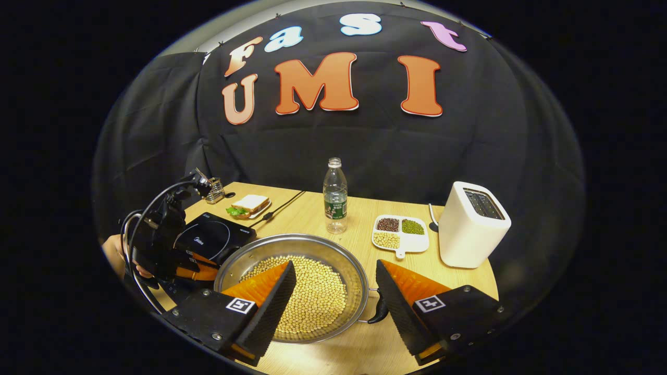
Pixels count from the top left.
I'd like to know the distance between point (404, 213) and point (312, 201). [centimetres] 33.9
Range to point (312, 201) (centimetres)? 63.2
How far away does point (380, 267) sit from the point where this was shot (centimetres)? 13.5
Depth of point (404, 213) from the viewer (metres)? 0.519
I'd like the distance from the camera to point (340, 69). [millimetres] 443
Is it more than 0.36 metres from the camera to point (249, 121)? yep
